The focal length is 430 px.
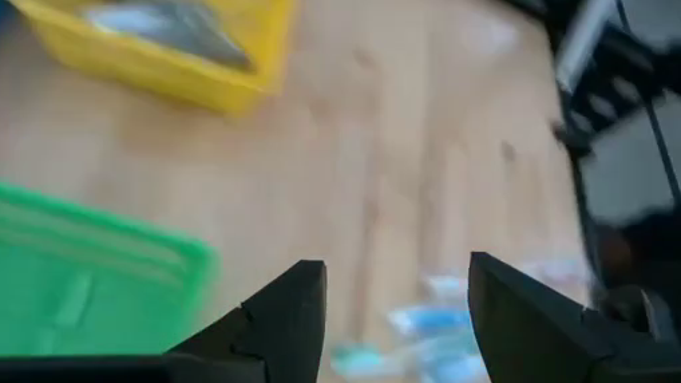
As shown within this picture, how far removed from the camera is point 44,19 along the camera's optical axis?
0.252 metres

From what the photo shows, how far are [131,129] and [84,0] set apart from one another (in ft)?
0.354

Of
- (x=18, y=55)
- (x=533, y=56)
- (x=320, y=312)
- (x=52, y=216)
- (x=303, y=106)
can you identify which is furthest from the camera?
(x=533, y=56)

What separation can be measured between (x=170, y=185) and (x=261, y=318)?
0.244 metres

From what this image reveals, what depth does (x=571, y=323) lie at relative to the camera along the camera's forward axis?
68 millimetres

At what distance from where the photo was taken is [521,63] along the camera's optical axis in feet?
1.732

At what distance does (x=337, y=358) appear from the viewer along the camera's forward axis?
0.284 metres

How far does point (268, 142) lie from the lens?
1.109 ft

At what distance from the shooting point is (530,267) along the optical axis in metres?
0.380

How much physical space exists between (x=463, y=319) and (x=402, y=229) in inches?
3.26

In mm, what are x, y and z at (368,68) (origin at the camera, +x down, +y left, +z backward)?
(-119, -28, -421)

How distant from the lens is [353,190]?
0.349 metres

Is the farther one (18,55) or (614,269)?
(614,269)

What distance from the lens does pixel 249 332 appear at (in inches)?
2.63

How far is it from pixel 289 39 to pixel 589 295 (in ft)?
1.191

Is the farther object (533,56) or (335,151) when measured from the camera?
(533,56)

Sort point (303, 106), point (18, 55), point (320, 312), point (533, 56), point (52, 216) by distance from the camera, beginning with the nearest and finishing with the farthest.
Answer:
point (320, 312) < point (52, 216) < point (18, 55) < point (303, 106) < point (533, 56)

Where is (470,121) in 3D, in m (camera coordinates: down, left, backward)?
(-0.072, -0.133, -0.440)

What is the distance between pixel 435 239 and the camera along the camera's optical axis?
35.7 centimetres

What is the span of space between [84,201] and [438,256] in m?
0.253

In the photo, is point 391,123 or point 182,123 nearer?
point 182,123

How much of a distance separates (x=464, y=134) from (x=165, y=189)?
28.2 cm

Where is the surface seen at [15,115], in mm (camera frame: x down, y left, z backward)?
(-47, 204, -276)
